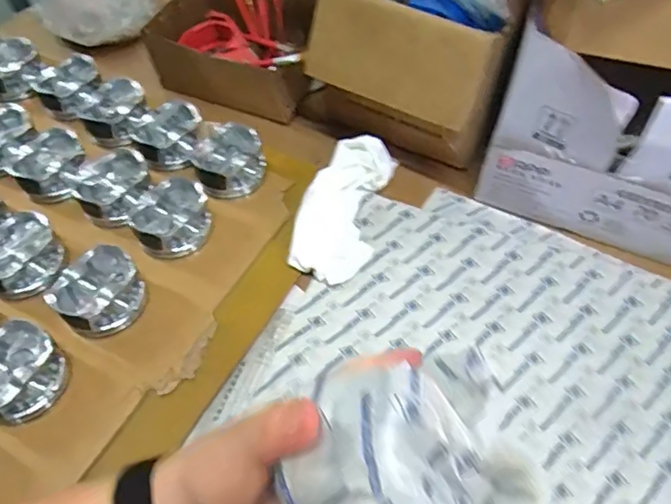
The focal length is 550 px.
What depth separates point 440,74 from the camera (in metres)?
0.549

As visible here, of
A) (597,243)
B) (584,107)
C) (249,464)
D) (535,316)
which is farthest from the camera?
(597,243)

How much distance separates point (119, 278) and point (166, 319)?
0.061 m

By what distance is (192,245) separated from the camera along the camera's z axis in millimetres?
591

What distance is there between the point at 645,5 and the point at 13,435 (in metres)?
0.659

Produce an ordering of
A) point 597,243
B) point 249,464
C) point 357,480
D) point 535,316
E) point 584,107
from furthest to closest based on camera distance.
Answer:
point 597,243
point 535,316
point 584,107
point 249,464
point 357,480

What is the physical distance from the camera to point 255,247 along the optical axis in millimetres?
613

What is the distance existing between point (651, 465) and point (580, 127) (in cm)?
30.1

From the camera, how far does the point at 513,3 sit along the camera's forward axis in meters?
0.510

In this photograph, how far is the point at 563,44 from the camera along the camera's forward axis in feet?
1.544

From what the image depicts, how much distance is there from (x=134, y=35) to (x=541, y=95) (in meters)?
0.600

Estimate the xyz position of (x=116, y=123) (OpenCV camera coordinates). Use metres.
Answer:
(-0.269, -0.158, 0.678)

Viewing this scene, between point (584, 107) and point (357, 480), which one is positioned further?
point (584, 107)

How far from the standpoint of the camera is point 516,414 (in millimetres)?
494

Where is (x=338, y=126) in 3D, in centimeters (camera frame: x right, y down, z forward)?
(0.4, -16.5, 72.2)

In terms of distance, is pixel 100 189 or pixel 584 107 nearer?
pixel 584 107

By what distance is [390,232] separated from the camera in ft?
2.025

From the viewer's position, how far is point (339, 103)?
0.746m

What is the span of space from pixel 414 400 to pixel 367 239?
38.9 centimetres

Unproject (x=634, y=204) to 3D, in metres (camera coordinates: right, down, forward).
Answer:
(0.296, -0.047, 0.545)

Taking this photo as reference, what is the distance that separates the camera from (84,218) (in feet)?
2.065

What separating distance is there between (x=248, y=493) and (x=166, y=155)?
488 mm
